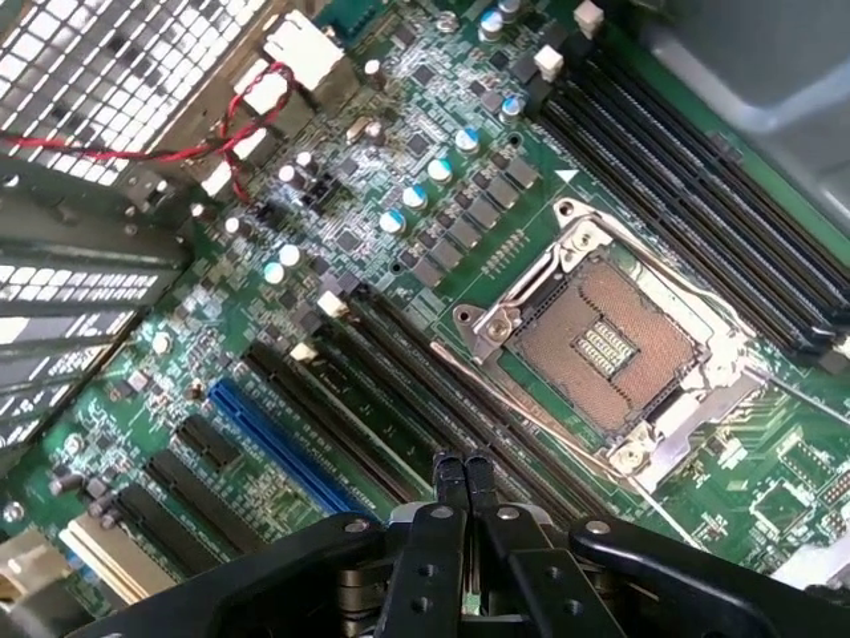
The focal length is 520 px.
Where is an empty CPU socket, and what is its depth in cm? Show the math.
Position in the image: (611, 339)
Edge pixels: (547, 292), (659, 400)
Size in the image = √((659 - 547)² + (400 - 292)²) = 156 px
Actual size ≈ 5.9 cm
Distance from the camera = focal length × actual size / size in the image = 520 × 5.9 / 156 = 19.7 cm
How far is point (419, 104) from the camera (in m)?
0.202
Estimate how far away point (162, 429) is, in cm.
21.7
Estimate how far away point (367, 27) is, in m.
0.200
